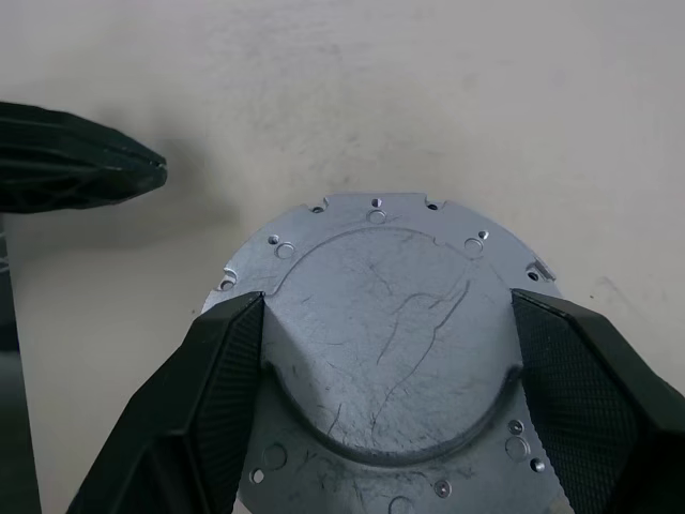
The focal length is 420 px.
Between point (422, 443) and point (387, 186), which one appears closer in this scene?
point (422, 443)

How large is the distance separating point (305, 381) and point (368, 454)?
0.019m

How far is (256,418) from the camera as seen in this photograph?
87mm

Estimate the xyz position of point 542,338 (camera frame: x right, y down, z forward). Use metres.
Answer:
(0.040, 0.016, 0.083)

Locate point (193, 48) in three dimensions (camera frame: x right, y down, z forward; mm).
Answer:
(-74, -107, 215)

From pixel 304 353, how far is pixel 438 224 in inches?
1.89

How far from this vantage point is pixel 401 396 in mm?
86

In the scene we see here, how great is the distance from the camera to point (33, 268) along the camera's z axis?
0.151 m

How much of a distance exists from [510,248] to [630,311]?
64mm

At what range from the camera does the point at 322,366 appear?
0.090 m

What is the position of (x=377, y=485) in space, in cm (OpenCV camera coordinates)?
(0.7, 4.3, 7.9)

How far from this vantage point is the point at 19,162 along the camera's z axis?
125mm

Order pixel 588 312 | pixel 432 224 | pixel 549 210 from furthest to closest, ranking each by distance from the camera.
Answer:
1. pixel 549 210
2. pixel 432 224
3. pixel 588 312

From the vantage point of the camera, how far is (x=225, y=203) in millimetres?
163

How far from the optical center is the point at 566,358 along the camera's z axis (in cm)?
7.4

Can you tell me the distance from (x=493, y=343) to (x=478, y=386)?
10mm

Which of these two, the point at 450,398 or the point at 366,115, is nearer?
the point at 450,398

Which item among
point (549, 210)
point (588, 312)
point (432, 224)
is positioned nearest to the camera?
point (588, 312)

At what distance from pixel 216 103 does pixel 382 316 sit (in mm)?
145

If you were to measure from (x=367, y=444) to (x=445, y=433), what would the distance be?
0.016m

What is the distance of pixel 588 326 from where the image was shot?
0.073 m

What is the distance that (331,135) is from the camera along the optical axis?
184 mm
